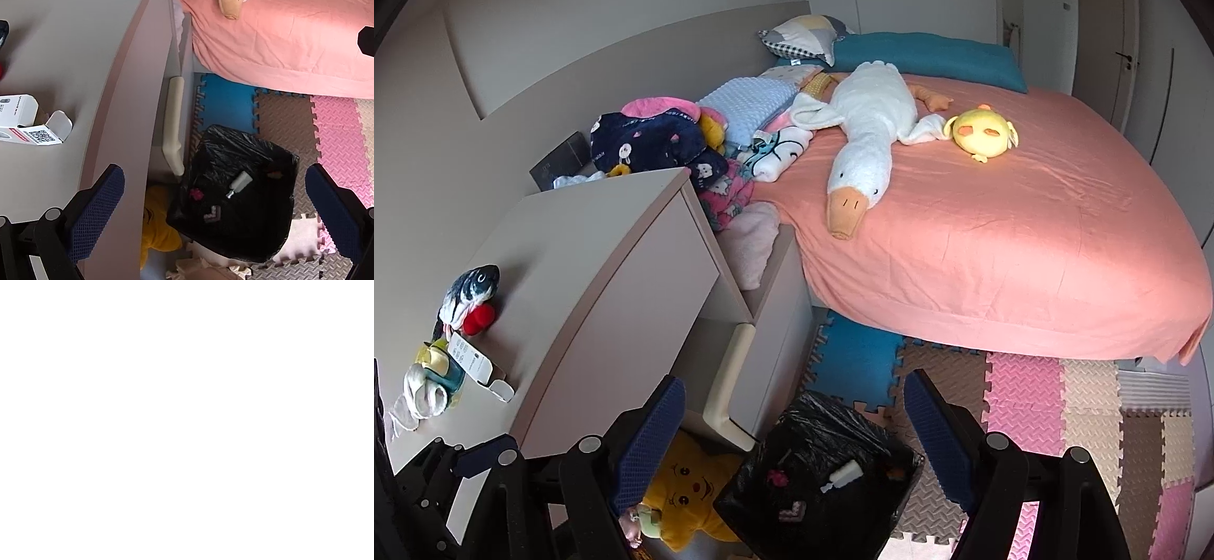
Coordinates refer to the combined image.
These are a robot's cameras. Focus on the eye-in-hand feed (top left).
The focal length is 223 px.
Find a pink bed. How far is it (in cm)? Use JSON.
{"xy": [305, 24], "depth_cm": 70.3}
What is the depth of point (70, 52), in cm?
16.7
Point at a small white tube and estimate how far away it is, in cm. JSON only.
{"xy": [239, 183], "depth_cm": 79.4}
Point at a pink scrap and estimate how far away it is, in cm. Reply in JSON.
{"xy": [196, 194], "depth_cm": 75.7}
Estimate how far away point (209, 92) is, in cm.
104.3
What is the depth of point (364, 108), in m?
1.035
